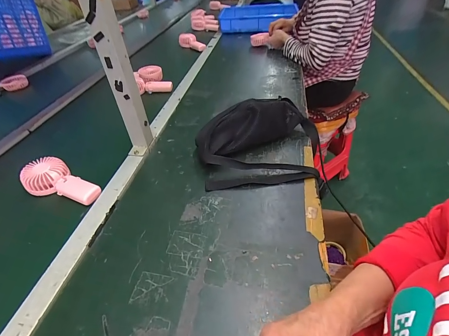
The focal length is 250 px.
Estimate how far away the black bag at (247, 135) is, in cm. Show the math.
Opposite edges: (195, 142), (319, 142)
Physical span ≈ 28.0 cm
Span in pixels = 319 − 195 = 124 px
Depth = focal length × physical span / span in pixels = 250 × 28.0 / 124 = 56.5 cm
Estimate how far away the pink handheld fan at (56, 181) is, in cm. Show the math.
Opposite edges: (19, 173), (101, 188)
Physical span ≈ 17.4 cm
Span in pixels = √((101 − 19)² + (188 − 173)²) = 83 px
Depth = focal length × physical span / span in pixels = 250 × 17.4 / 83 = 52.4 cm
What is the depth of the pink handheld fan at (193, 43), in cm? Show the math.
Opposite edges: (178, 38), (206, 45)
Physical span ≈ 14.6 cm
Span in pixels = √((206 − 178)² + (45 − 38)²) = 29 px
Depth = focal length × physical span / span in pixels = 250 × 14.6 / 29 = 125.9 cm
